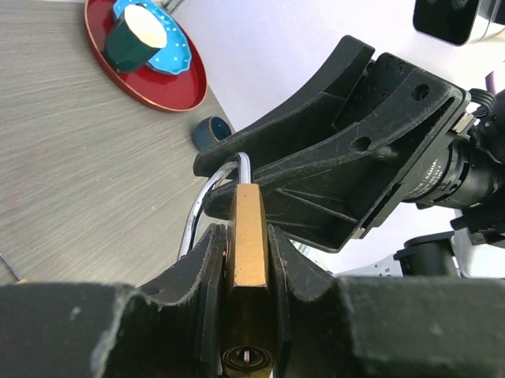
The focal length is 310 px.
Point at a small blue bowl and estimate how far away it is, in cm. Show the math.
Position in the image: (209, 132)
Endpoints: (192, 143), (224, 122)
Size in the image = √((224 − 192)² + (143 − 122)²) = 38 px
Real size ≈ 9.1 cm
Depth = focal length × real size ÷ size in the image = 310 × 9.1 ÷ 38 = 74.2 cm
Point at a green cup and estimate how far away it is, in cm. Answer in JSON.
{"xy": [133, 35], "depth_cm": 52.8}
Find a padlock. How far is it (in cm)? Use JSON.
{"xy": [249, 228], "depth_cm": 10.7}
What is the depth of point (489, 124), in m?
0.190
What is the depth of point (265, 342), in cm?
9.4
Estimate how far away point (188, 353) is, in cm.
6.4
